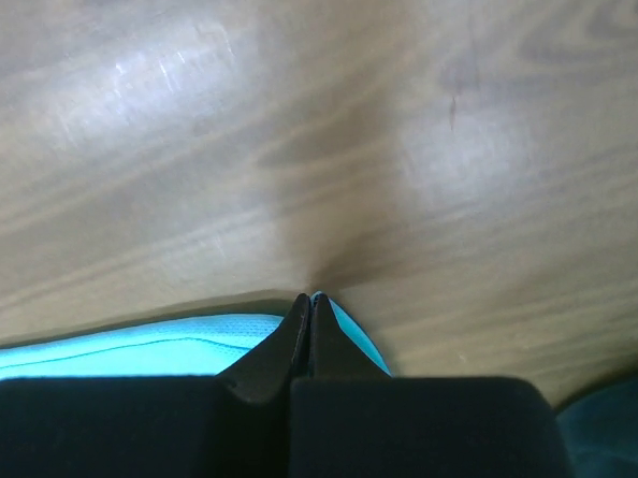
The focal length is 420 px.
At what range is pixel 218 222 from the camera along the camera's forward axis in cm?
14.6

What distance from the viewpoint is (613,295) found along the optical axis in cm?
14.8

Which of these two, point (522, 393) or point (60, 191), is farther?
point (60, 191)

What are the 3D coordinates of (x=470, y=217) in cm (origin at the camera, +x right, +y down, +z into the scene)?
(5.0, -0.7, 13.8)

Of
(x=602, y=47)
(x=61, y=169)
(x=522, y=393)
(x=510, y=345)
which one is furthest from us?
(x=510, y=345)

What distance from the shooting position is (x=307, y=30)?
0.377 ft

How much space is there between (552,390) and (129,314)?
17.9cm

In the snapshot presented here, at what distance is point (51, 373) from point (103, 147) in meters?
0.116

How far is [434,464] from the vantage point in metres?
0.029

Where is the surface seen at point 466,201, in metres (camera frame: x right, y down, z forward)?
(0.048, -0.012, 0.135)

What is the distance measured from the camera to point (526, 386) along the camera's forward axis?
3.3cm

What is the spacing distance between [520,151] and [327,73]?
2.46 inches

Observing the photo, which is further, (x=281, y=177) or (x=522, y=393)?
(x=281, y=177)

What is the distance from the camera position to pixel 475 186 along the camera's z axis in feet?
0.435

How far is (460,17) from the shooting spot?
110 millimetres

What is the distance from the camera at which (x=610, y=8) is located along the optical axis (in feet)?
0.349

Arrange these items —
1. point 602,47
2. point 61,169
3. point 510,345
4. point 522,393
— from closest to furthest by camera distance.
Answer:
1. point 522,393
2. point 602,47
3. point 61,169
4. point 510,345

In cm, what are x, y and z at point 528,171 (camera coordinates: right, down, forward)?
(6.5, -2.1, 12.9)

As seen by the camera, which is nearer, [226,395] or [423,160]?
[226,395]

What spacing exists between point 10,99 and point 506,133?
0.151m

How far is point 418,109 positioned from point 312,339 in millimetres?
72

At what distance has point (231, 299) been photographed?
0.534 feet

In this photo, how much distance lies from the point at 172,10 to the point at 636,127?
0.444 ft
